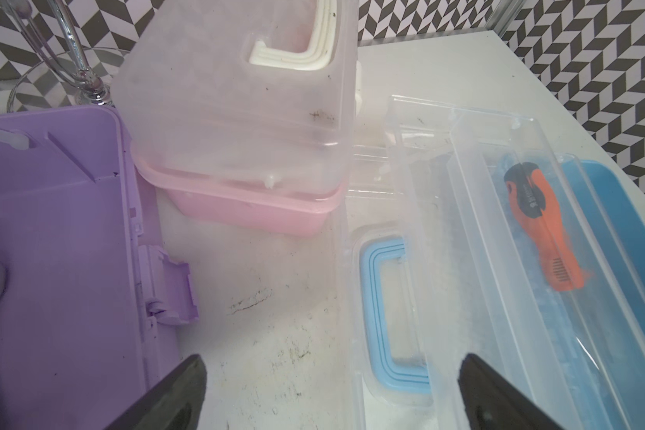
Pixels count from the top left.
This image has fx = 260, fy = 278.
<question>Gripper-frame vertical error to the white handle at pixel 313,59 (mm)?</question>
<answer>93 mm up</answer>
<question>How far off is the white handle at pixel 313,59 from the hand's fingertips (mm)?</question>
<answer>163 mm</answer>
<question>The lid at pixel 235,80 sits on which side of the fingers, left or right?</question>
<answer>Left</answer>
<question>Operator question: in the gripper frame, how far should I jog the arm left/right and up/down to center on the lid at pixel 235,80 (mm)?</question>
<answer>47 mm left, 82 mm up</answer>
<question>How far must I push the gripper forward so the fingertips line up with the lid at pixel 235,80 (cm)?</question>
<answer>11.0 cm</answer>
